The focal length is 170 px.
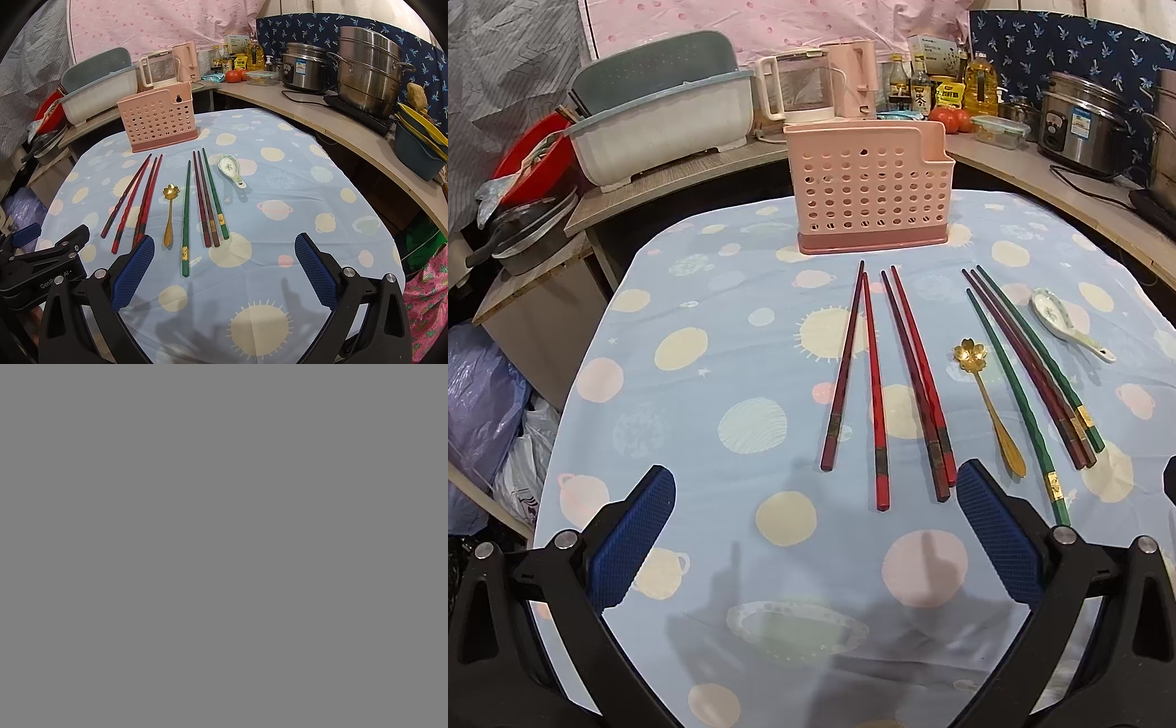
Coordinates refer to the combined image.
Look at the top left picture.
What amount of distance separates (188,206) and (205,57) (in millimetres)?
1154

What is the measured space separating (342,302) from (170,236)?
216mm

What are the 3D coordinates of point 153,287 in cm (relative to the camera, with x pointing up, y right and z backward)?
(-12.0, -8.7, -17.3)

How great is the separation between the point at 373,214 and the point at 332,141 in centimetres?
26.8

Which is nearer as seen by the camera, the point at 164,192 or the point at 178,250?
the point at 178,250

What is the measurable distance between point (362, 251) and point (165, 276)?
0.273m

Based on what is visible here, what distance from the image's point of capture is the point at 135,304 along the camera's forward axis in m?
0.154

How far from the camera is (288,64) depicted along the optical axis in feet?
2.094

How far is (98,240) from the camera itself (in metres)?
0.220

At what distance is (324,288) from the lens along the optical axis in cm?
6.7

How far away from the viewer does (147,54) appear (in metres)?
0.716

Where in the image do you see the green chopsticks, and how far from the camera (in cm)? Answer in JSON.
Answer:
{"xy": [186, 219], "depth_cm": 24.7}

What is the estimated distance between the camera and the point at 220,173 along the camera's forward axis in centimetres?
32.4

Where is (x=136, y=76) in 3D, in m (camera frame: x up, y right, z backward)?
(0.544, -0.432, -0.630)

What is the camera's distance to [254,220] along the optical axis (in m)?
0.242

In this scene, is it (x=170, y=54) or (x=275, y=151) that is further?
(x=170, y=54)

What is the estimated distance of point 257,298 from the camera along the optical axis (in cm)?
16.2

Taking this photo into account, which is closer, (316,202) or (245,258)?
(245,258)
